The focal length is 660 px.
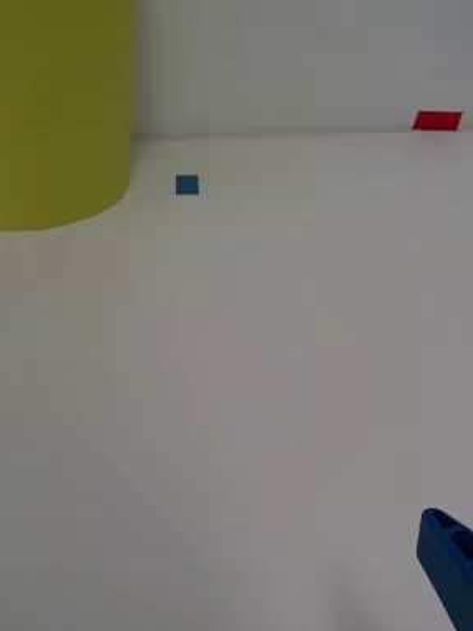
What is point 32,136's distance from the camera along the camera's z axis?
1.408ft

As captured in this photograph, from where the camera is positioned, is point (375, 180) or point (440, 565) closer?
point (440, 565)

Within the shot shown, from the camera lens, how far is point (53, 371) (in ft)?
1.124

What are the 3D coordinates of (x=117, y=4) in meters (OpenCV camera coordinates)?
(-0.076, -0.196, 0.414)

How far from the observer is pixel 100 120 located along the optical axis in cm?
45.3

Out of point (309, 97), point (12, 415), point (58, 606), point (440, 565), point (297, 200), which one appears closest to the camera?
point (440, 565)

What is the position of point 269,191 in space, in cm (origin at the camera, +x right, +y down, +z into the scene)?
(2.5, -9.7, 52.6)

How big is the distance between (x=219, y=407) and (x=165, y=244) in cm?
16.7

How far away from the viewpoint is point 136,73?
1.892 ft

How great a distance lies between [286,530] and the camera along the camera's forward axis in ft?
0.862

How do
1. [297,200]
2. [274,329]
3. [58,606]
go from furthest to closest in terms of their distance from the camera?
[297,200] > [274,329] > [58,606]

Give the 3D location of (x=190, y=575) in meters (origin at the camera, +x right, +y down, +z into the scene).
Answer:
(-0.018, 0.100, 0.244)

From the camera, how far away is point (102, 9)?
0.406 metres

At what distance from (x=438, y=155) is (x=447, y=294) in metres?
0.226

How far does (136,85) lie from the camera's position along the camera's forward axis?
0.583 metres

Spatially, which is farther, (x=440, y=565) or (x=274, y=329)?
(x=274, y=329)

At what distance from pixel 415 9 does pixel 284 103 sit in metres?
0.130

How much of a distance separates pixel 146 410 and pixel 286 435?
69 mm

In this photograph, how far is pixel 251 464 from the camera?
0.960 feet

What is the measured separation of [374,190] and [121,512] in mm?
356

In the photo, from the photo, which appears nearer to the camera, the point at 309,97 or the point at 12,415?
the point at 12,415

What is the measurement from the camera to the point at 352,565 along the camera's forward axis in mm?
249

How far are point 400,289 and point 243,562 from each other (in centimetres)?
22.2
